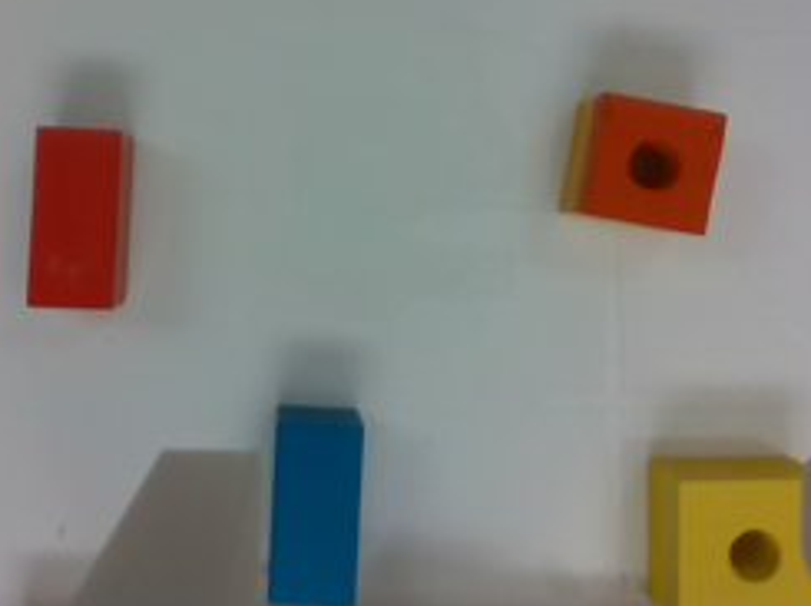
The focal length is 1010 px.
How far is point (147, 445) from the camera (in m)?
0.362
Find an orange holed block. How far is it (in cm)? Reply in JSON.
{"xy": [643, 163], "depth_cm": 34.5}
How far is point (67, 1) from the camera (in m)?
0.360
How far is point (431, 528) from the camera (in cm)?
36.2
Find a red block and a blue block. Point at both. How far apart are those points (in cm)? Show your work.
Red block: at (81, 216), depth ≈ 33.4 cm
Blue block: at (319, 505), depth ≈ 33.4 cm
Difference in the image plane ≈ 12.3 cm
Depth difference = 33.4 - 33.4 = 0.0 cm
Distance = √(difference in the image plane² + depth difference²) = √(12.3² + 0.0²) = 12.3 cm
